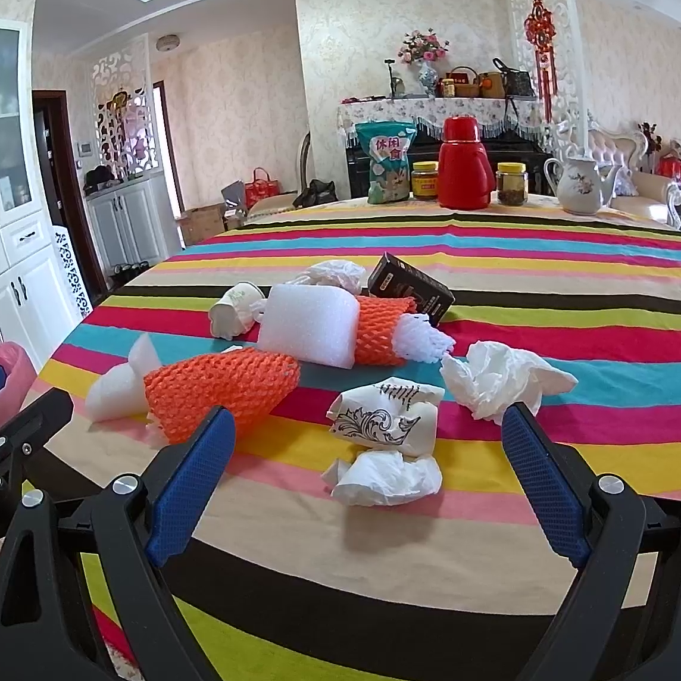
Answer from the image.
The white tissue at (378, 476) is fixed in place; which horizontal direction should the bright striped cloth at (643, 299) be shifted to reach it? left
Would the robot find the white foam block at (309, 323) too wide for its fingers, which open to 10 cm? No
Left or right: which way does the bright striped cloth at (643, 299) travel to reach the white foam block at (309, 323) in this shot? left
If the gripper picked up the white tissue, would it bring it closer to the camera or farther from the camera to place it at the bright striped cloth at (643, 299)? farther
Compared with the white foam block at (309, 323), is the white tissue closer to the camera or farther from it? closer
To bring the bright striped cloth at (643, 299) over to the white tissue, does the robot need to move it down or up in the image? down
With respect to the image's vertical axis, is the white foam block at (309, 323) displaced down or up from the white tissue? up
